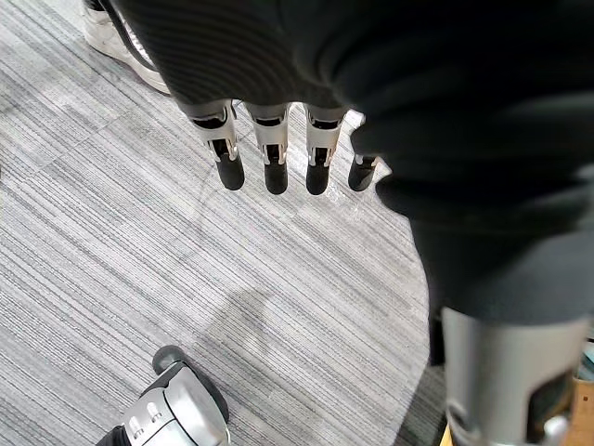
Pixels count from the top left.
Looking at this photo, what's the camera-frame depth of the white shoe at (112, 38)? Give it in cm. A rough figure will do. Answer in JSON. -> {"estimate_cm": 60}
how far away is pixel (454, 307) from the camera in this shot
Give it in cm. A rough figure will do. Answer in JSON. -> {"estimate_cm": 6}
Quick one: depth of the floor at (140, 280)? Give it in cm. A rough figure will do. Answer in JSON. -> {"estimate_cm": 53}
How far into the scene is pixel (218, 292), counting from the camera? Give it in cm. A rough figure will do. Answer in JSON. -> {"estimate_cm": 57}
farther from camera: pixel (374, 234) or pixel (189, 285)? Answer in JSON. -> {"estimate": "pixel (374, 234)"}
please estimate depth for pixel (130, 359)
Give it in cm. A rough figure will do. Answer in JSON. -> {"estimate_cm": 50}
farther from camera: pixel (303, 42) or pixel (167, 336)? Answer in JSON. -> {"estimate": "pixel (167, 336)"}
